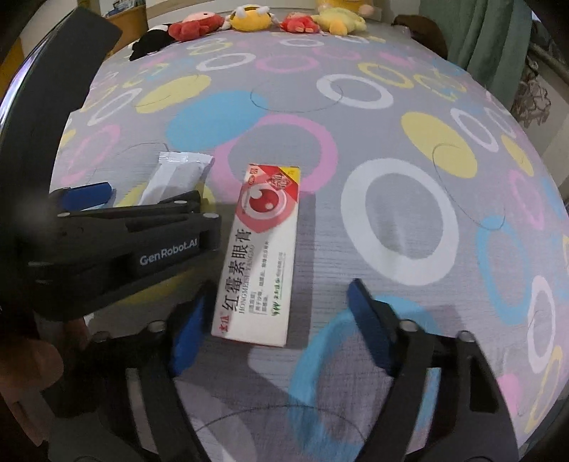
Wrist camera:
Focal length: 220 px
the spot at 272,58 camera distance	292 millimetres
depth at the spot at 195,348	75 millimetres
lens-to-spot at 249,330 distance	84 millimetres
